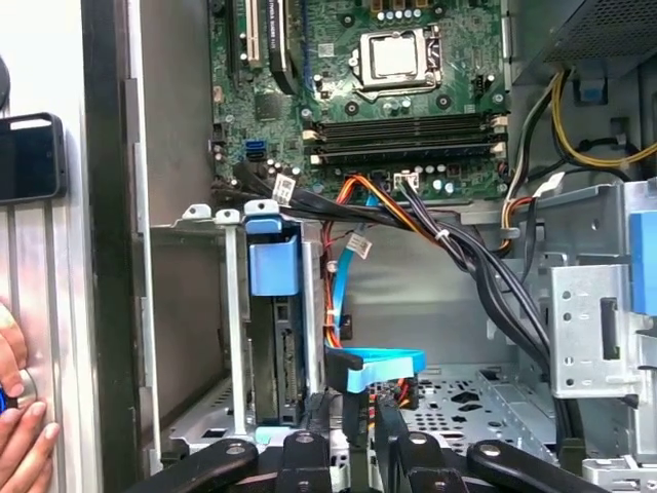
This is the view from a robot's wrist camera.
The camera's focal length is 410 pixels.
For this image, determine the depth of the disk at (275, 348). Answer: 210 mm
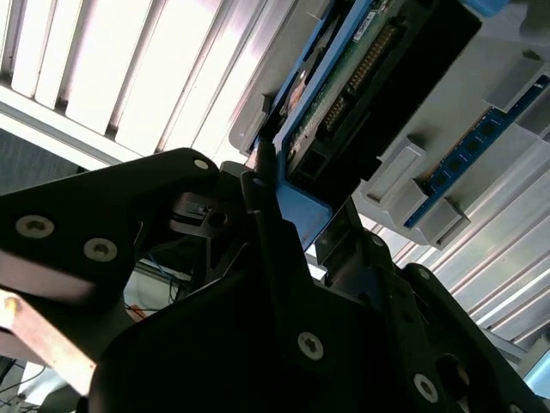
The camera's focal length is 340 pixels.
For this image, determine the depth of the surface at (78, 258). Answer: 63 mm
